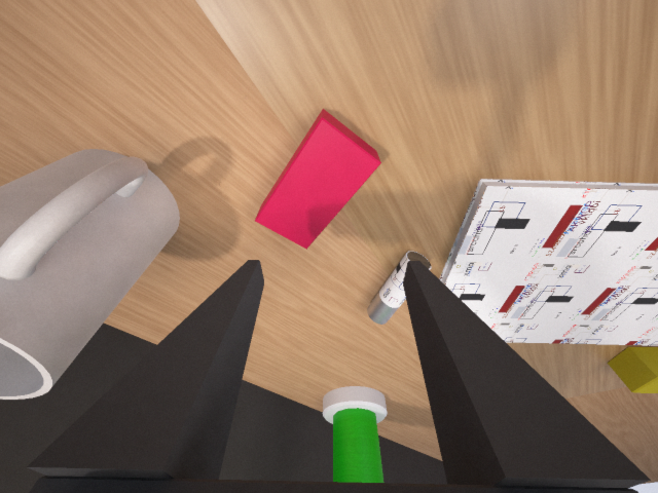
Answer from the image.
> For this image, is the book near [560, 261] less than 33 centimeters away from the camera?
Yes.
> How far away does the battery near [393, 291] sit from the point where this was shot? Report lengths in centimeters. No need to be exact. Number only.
21
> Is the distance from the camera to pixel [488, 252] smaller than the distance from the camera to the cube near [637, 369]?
Yes.
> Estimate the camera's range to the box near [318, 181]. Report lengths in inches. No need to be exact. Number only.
6
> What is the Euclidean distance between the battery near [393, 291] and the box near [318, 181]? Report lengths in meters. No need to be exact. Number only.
0.11
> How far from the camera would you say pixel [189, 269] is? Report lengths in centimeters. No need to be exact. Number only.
22
